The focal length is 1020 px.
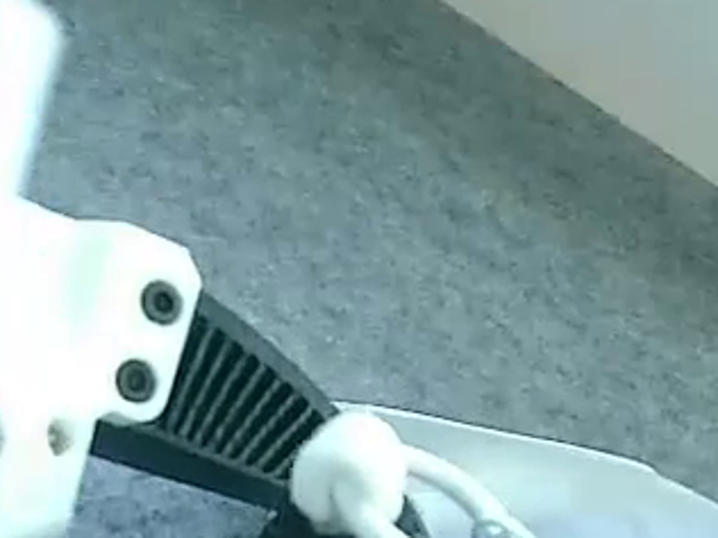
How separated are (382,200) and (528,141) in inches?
4.18

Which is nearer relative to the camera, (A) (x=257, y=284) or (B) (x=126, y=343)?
(B) (x=126, y=343)

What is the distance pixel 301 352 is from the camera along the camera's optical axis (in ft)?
1.18

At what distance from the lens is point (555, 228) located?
0.46m

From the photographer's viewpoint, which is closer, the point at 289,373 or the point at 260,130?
the point at 289,373

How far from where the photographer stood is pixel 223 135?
43.3cm

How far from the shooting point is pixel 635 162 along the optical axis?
525 mm

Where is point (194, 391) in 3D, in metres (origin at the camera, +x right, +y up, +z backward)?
(-0.022, -0.016, -0.134)

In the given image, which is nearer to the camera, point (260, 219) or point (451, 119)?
point (260, 219)

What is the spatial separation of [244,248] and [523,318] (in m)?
0.12

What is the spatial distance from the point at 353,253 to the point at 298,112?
0.09 metres

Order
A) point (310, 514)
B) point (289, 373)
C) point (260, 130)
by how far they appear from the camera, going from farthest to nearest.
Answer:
point (260, 130) → point (289, 373) → point (310, 514)

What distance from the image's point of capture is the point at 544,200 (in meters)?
0.47

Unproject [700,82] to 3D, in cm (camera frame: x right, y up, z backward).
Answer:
(16.7, 9.0, -50.6)

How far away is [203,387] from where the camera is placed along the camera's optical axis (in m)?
0.13

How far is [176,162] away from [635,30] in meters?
0.24

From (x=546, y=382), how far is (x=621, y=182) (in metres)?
0.16

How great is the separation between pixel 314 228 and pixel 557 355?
0.357 feet

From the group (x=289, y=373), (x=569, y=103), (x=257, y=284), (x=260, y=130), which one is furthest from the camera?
(x=569, y=103)

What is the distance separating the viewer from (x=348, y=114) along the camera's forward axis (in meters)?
0.47

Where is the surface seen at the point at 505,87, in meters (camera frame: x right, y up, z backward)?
(0.075, 0.093, -0.536)

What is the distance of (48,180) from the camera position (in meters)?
0.38

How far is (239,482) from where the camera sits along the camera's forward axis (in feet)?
0.48
